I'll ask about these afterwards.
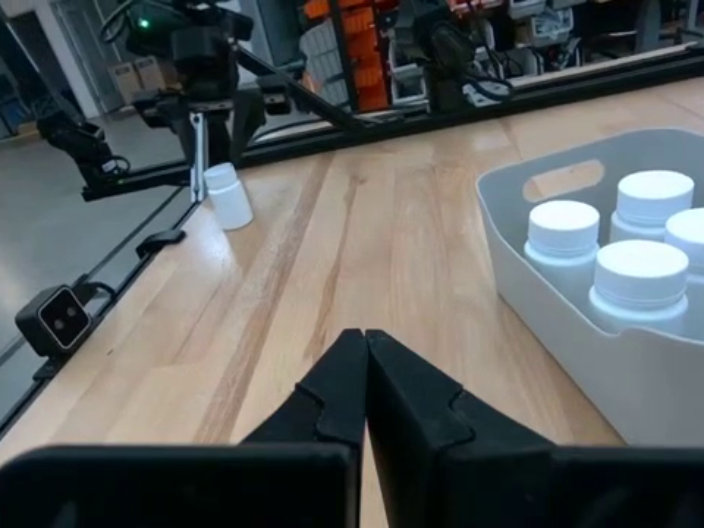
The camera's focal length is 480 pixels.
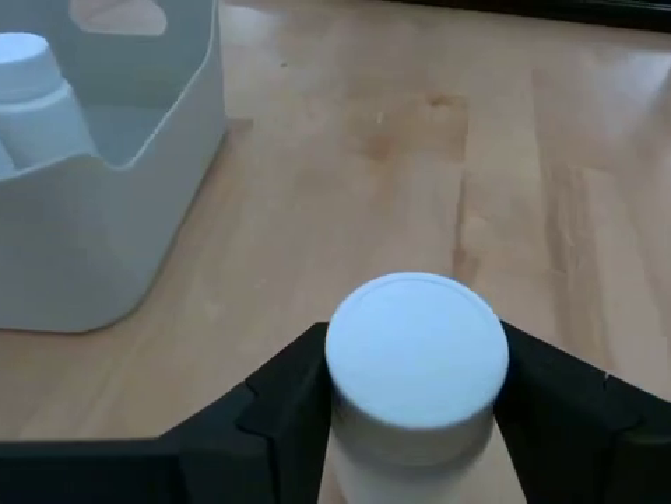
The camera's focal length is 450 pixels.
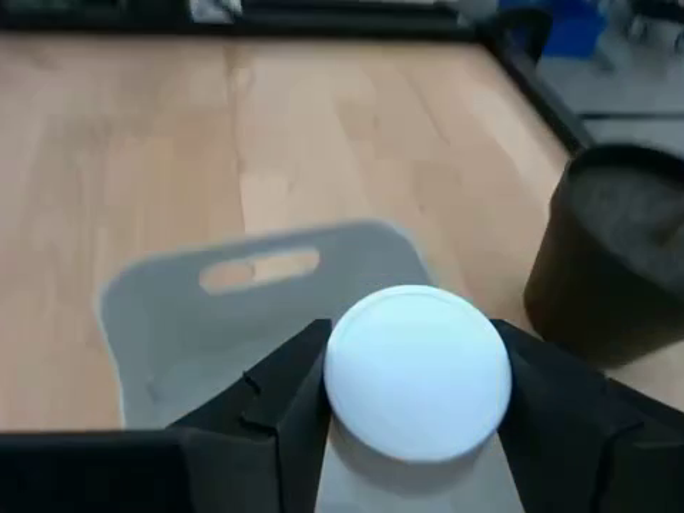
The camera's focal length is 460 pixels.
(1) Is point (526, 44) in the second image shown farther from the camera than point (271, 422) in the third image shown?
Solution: Yes.
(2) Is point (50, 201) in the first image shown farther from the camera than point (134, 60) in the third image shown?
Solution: Yes.
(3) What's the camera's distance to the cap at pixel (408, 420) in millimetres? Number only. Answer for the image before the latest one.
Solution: 76
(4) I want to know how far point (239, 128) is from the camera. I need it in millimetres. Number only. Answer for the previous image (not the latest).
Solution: 302
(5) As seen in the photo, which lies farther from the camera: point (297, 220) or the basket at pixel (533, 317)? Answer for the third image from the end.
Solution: point (297, 220)
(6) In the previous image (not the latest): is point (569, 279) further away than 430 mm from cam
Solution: No.
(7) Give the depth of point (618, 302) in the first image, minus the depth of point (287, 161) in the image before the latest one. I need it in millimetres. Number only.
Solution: -43
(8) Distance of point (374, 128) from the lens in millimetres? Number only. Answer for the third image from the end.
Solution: 699
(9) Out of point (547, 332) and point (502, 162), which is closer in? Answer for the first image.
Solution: point (547, 332)
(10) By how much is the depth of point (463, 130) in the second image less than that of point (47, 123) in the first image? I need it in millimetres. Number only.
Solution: 397
